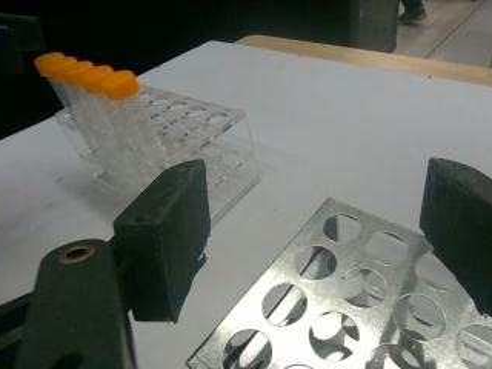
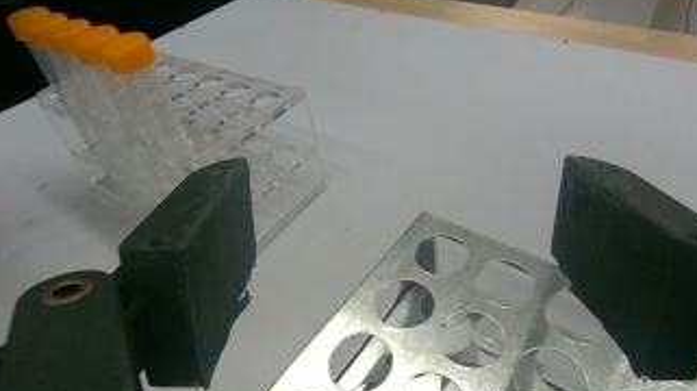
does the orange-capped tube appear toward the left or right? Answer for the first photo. Left.
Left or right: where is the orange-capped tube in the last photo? Left.
